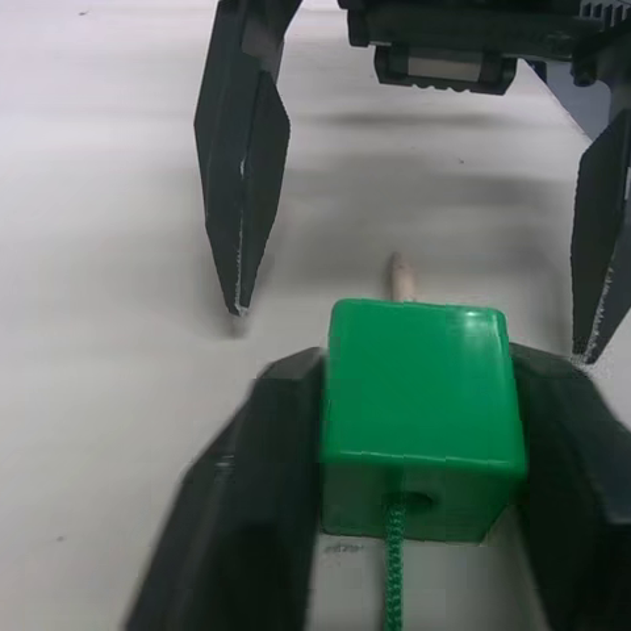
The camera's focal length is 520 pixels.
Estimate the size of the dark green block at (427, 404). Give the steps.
True size ≈ 3.9 cm
Edge pixels: (419, 538), (433, 305)
Apparent size = √((433 − 419)² + (538 − 305)²) = 233 px
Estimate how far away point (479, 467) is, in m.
0.07
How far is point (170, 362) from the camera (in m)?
0.11
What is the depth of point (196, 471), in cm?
6.5
